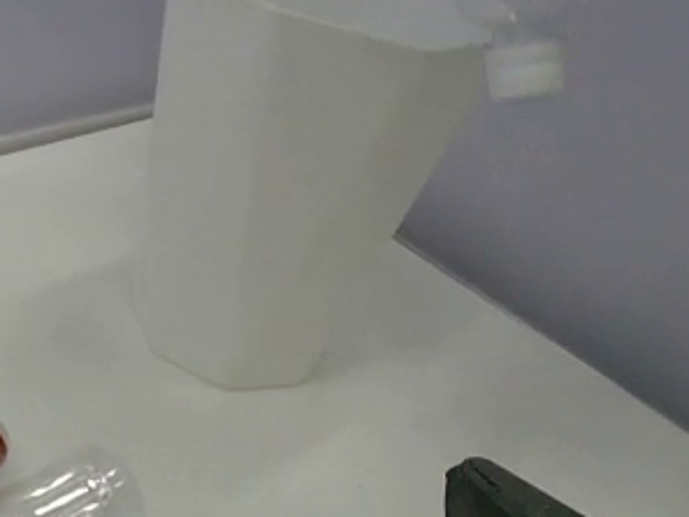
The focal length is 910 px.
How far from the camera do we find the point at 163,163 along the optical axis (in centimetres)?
59.5

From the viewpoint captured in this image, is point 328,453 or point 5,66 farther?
point 5,66

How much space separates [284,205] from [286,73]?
8.5cm

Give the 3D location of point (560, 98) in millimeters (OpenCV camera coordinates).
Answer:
(189, -140, 860)

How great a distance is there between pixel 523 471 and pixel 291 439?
0.184 metres

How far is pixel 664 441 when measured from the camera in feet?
2.585

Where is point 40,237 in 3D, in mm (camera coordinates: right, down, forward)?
(-254, -18, 741)

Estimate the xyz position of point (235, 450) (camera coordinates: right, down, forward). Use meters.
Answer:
(-0.075, 0.132, 0.611)

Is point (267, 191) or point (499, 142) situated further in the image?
point (499, 142)

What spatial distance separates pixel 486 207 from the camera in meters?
0.931

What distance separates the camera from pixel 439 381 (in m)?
0.753

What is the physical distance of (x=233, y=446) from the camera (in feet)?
2.008

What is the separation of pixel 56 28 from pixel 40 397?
410 millimetres

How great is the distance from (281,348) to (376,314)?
0.590 feet

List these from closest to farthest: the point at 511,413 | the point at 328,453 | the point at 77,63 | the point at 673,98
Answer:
1. the point at 328,453
2. the point at 511,413
3. the point at 673,98
4. the point at 77,63

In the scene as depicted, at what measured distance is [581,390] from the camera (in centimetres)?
81.1

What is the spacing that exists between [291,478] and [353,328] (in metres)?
0.199

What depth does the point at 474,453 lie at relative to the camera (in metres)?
0.692

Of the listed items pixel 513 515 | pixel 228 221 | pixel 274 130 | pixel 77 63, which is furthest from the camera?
pixel 77 63

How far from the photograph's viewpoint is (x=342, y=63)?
50.2 cm

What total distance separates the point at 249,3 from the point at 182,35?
6.4 cm

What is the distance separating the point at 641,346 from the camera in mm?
875

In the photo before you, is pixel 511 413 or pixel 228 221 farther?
pixel 511 413
